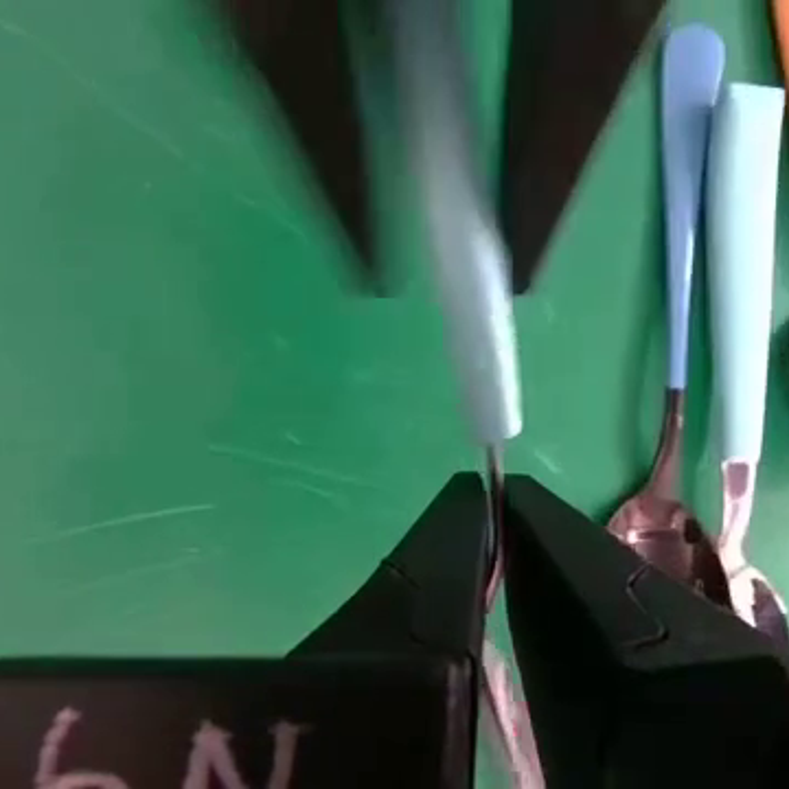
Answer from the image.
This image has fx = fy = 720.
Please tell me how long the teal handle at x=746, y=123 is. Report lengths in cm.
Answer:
10.9 cm
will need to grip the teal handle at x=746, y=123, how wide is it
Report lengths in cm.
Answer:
1.8 cm
